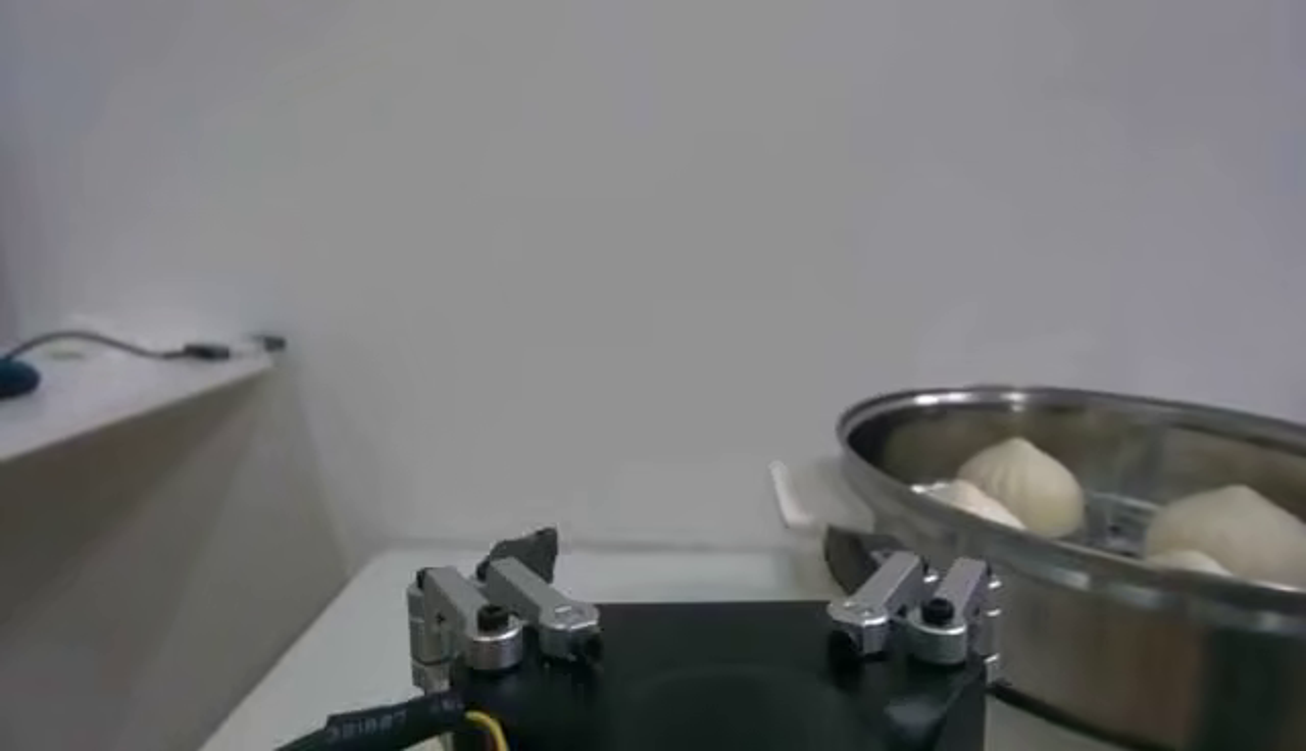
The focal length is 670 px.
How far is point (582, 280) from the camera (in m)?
0.640
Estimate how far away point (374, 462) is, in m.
0.677
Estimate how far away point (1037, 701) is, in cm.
25.8
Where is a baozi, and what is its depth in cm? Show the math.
Pixel: (1009, 470)
Opposite edges: (983, 451), (1080, 522)
Span in the image = sqrt((1080 - 983)^2 + (522 - 451)^2) = 120 px
Physical span ≈ 7.1 cm
Distance from the camera = focal length * physical span / span in the image = 670 * 7.1 / 120 = 39.6 cm
